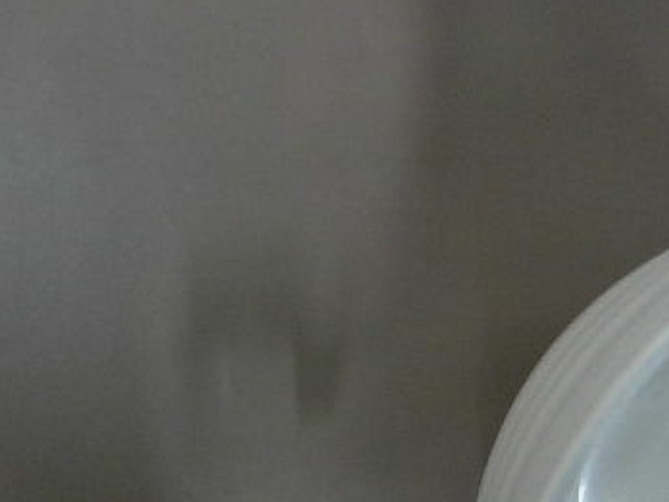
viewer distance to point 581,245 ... 19.6 cm.
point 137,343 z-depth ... 18.5 cm.
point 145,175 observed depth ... 17.9 cm.
